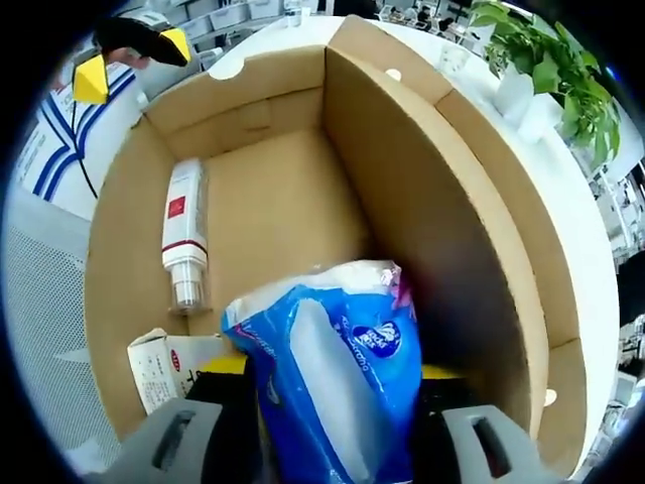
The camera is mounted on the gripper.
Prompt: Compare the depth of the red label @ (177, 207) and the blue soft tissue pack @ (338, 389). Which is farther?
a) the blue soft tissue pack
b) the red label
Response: b) the red label

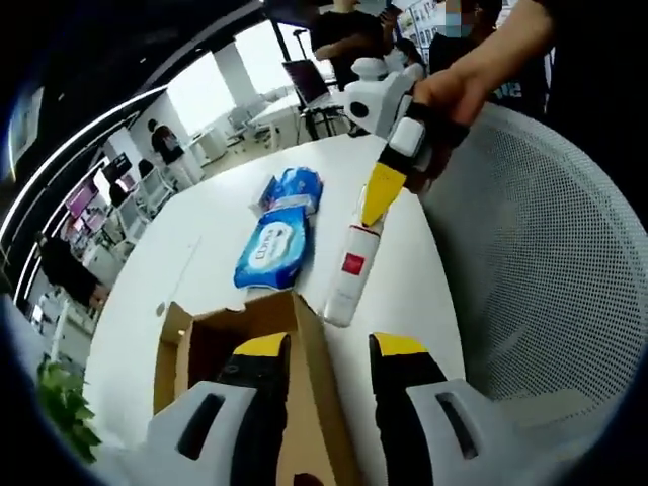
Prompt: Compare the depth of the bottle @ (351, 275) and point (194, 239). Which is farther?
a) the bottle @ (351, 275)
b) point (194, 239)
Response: b) point (194, 239)

